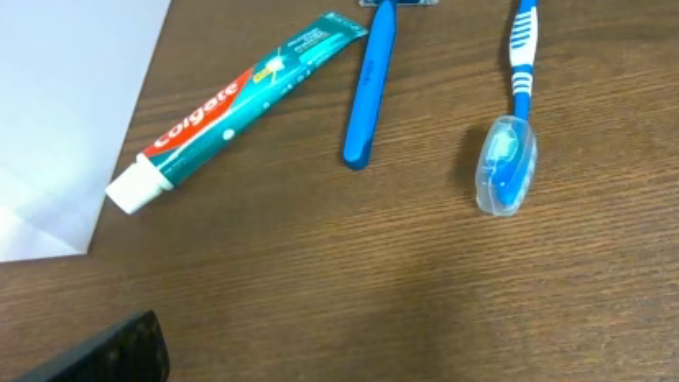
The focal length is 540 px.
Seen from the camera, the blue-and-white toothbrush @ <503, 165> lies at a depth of 21 cm.
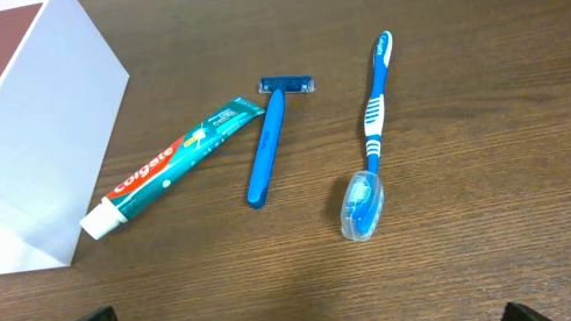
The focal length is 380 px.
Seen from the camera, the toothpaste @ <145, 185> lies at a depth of 25 cm.
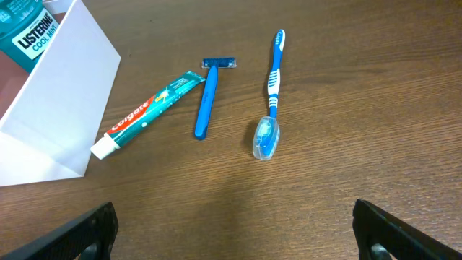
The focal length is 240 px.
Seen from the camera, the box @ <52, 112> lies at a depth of 21 cm.
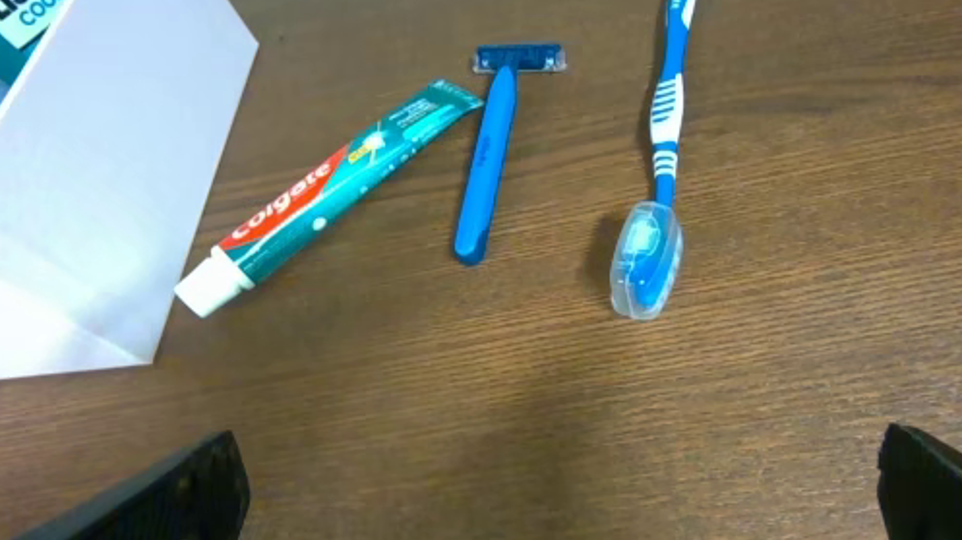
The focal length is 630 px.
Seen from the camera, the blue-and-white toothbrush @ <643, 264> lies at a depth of 21 cm.
